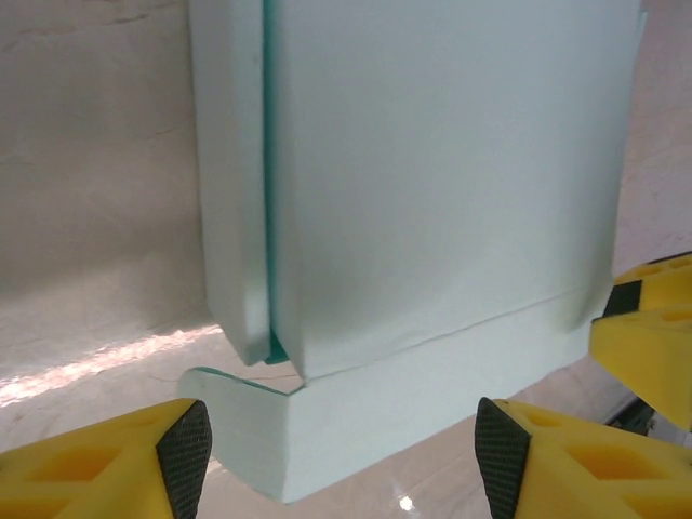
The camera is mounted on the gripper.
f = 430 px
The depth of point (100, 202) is eleven centimetres.
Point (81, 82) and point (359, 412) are eleven centimetres apart.
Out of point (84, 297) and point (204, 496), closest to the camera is point (84, 297).
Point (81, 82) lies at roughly ten centimetres from the camera.
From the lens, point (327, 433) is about eleven centimetres away.
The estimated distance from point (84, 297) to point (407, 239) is nine centimetres.
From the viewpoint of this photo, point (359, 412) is twelve centimetres away.
